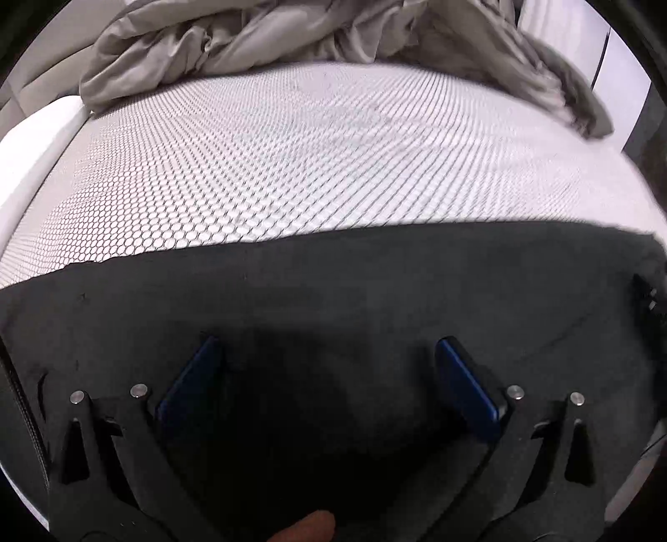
the surface at (407,334) observed depth = 4.8 inches
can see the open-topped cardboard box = No
spatial distance the surface at (385,159) to the bed at (291,166) = 3.2 inches
sensor-to-surface at (297,305) distance = 5.0 inches
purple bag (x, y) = Not in view
